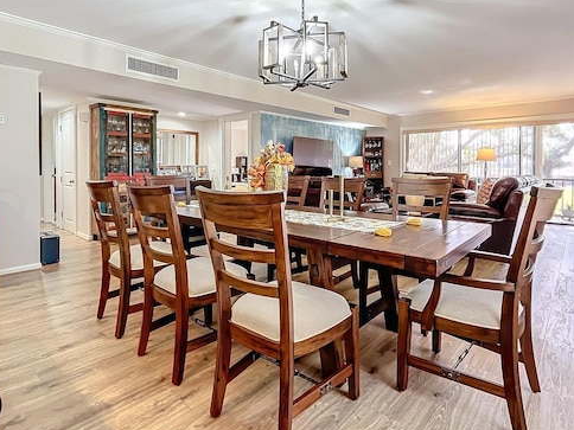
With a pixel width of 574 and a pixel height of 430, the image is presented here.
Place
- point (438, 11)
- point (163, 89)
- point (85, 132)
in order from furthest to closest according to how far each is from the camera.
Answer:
point (85, 132)
point (163, 89)
point (438, 11)

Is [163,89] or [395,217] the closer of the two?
[395,217]

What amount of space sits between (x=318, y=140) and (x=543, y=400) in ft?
22.2

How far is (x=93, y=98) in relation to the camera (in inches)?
224

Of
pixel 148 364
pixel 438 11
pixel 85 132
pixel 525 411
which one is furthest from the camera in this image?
pixel 85 132

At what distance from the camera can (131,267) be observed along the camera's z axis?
240cm

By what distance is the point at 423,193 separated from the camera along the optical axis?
2.58 m

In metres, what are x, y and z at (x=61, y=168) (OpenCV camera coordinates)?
(-4.09, -0.85, 6.83)

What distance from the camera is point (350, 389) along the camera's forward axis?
5.89 feet

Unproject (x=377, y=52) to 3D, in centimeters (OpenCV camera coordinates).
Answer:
(106, -189, 424)

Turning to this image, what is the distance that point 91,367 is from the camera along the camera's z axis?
6.89ft

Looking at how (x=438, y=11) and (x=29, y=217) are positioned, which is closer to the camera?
(x=438, y=11)

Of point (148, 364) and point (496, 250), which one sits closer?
point (148, 364)

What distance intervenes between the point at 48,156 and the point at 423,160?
8.33 m

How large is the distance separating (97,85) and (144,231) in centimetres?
351

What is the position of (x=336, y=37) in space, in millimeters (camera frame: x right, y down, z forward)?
(408, -1473, 3013)

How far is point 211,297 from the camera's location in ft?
6.56

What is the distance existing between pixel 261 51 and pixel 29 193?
297 cm

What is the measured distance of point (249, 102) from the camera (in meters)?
5.57

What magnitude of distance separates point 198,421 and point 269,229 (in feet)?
3.14

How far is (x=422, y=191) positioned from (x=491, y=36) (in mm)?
2333

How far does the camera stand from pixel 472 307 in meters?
1.65

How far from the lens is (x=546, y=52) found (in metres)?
4.27
